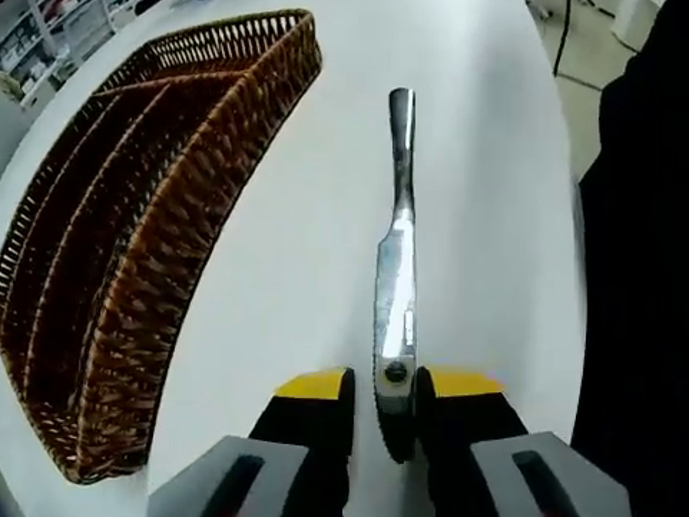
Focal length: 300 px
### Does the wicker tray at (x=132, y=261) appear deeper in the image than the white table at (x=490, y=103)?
no

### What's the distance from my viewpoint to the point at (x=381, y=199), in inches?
about 6.1 in

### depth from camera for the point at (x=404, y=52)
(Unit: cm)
about 21.5 cm

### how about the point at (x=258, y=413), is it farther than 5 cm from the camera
yes

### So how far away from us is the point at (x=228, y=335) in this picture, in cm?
about 13.7 cm

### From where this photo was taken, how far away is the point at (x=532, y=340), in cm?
about 11.6 cm

